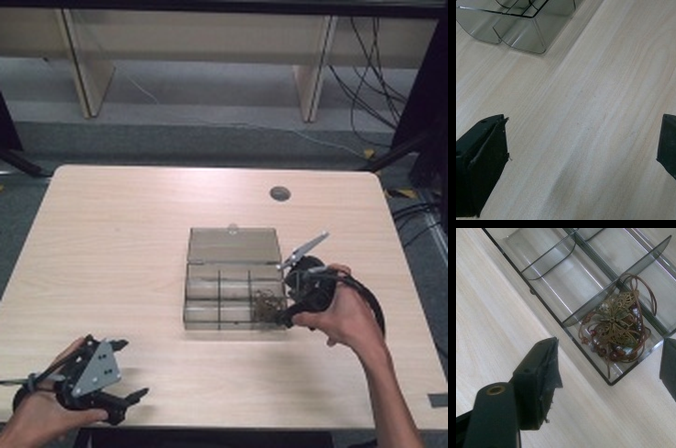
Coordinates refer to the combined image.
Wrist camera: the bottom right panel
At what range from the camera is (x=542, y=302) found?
0.195 metres

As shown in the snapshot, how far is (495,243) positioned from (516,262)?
3.2cm

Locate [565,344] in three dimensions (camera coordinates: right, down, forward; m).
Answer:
(0.000, 0.005, 0.186)

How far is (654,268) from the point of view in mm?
182

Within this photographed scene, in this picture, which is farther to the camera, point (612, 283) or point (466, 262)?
point (466, 262)

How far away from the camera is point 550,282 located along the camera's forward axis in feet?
0.652

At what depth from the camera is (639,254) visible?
18.7cm

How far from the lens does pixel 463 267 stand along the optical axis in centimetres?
22.1

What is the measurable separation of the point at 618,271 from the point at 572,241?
5.7cm

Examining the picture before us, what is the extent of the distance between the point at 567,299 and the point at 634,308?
6.6 cm

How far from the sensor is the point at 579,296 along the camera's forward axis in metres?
0.191

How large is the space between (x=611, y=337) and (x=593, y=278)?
0.064 m

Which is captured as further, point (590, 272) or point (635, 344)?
point (590, 272)

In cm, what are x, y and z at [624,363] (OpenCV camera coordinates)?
(5.1, 2.2, 17.1)

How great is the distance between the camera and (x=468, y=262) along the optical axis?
22.1cm

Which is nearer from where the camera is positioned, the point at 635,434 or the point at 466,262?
the point at 635,434

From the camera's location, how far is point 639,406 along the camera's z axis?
0.165 m

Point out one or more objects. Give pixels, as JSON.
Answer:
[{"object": "tangled necklace", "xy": [616, 325]}]
